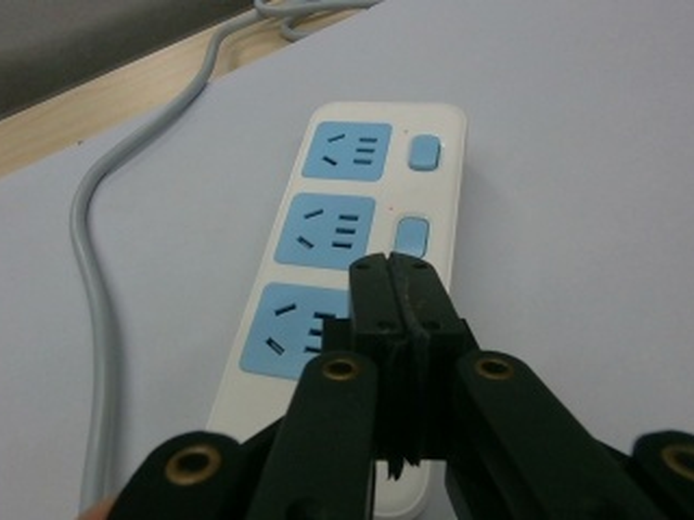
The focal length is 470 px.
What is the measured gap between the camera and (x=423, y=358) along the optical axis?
0.079 metres

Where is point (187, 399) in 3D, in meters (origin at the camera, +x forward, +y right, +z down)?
(0.184, -0.062, 0.055)

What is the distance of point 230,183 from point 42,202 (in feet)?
0.355

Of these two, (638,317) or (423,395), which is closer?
(423,395)

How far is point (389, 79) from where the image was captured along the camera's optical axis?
0.269 metres

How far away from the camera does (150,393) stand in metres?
0.187

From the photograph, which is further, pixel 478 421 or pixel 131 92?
pixel 131 92

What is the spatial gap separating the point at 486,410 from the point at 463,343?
0.062 ft

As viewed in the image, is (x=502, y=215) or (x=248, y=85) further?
(x=248, y=85)

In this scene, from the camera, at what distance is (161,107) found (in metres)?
0.287

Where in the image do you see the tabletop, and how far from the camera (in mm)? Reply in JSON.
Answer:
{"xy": [649, 215], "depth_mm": 198}

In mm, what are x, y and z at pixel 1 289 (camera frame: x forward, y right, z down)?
(228, -168, 14)

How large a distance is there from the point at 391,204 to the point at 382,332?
0.106 metres

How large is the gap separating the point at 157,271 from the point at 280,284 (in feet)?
0.267

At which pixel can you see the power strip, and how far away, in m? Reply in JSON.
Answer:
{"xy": [356, 215], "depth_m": 0.182}

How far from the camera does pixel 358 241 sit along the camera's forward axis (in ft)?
0.575

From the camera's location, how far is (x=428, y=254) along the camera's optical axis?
16.9cm

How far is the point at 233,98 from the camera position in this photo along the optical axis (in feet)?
0.919

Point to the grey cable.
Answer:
(96, 326)

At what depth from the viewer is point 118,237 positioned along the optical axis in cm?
23.5
